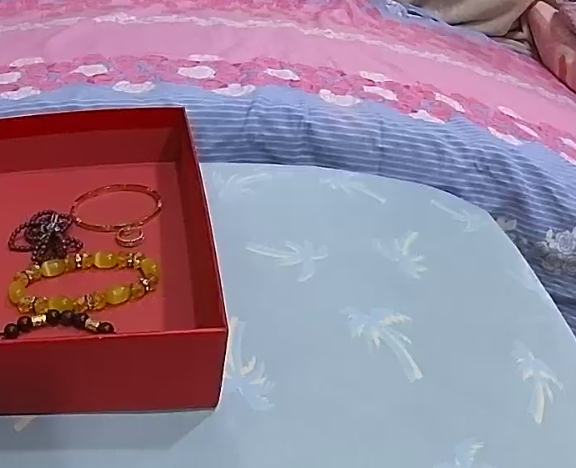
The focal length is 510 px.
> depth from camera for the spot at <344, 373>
Close to 249 millimetres.
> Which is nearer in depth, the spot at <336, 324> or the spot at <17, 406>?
I'd say the spot at <17, 406>.
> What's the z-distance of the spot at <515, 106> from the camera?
The camera is 667 millimetres from the spot at <515, 106>.
